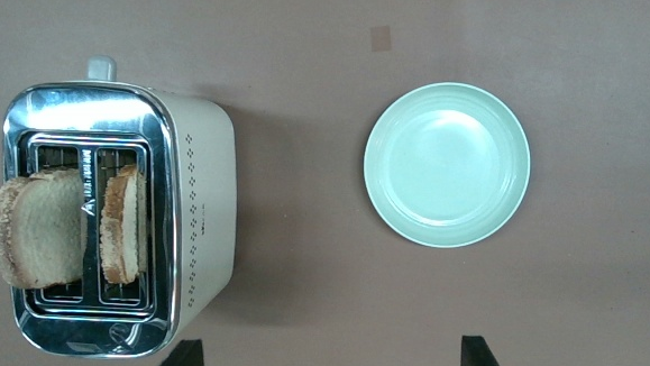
### According to the camera on the gripper, do we move up or down to point at the bread slice at column 40, row 206?
Up

### Side of the blue plate at column 447, row 162 with respect to the end effector: left or right?
Right

### How far forward until the jaws are level with the bread slice at column 40, row 206?
Roughly 19.5 cm

### How much left-right adjustment before the fingers are lined up with the bread slice at column 40, row 206?
Left by 25.6 cm

### Along the gripper's pointing direction, how far is the fingertip plane from the blue plate at column 447, row 162?
Roughly 38.0 cm

